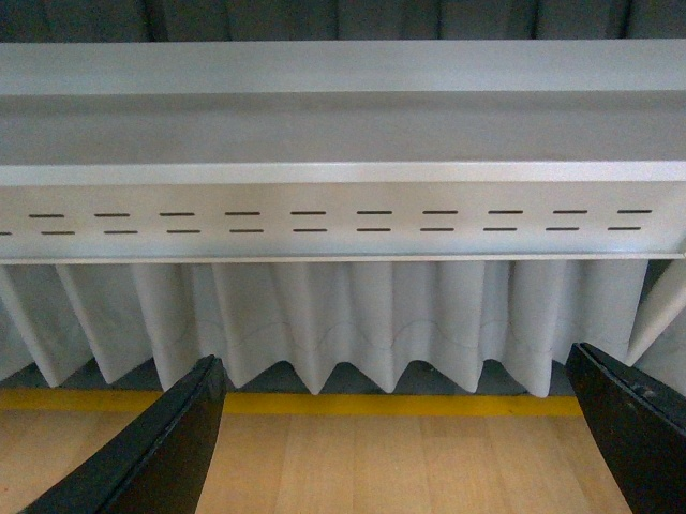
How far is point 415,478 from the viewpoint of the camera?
0.683 metres

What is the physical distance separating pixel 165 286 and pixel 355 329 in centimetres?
34.0

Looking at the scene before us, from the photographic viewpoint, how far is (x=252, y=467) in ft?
2.280

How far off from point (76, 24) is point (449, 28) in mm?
490

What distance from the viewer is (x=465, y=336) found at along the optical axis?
743mm

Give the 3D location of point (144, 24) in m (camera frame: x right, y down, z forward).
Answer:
(-0.263, -0.315, 0.558)

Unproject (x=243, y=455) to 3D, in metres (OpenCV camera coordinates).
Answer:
(-0.166, 0.324, 0.710)

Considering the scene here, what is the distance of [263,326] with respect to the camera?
0.798 m

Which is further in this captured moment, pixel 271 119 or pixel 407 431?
pixel 407 431

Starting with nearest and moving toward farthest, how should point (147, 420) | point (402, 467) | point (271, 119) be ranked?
point (147, 420) < point (271, 119) < point (402, 467)

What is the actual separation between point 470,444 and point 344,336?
0.923ft

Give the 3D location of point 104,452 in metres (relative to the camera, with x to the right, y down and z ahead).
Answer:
(-0.039, 0.031, 0.069)

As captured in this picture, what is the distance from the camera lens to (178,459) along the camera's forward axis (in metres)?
0.078

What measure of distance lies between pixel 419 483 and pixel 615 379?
68.0cm

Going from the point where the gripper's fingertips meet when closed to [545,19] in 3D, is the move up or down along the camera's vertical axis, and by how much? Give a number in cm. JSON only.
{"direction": "up", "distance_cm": 33.5}

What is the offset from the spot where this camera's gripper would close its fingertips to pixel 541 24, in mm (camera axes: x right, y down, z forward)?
(249, -331, 446)

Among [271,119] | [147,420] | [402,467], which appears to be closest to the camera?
[147,420]

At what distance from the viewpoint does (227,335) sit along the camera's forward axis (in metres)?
0.761

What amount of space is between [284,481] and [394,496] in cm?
17.6

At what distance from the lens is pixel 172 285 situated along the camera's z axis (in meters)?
0.736

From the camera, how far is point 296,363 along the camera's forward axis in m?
0.782

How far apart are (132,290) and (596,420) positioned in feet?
2.621

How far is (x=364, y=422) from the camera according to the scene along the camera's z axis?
2.441 feet

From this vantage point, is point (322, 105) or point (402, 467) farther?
point (402, 467)

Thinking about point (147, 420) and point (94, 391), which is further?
point (94, 391)

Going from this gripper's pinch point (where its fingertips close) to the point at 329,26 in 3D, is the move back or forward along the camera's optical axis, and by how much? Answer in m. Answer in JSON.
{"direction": "forward", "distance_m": 0.462}

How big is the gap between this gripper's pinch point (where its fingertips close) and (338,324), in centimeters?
67.6
